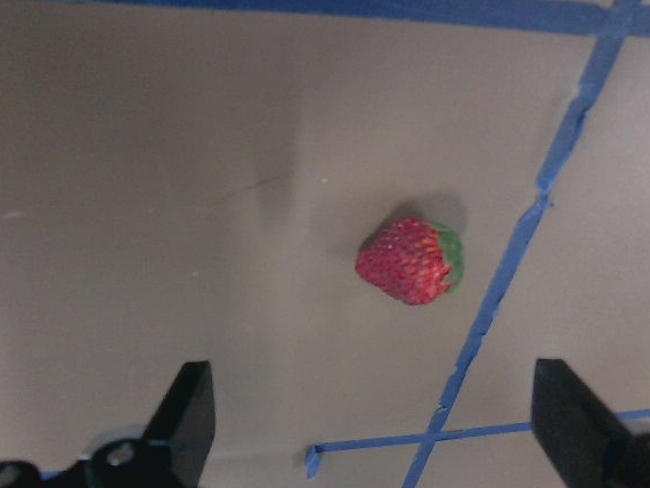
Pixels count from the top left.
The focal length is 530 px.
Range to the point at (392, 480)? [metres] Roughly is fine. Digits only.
0.34
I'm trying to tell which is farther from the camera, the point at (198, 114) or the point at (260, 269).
point at (260, 269)
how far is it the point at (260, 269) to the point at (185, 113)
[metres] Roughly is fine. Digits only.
0.07
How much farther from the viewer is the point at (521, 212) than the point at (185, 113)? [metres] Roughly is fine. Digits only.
0.05
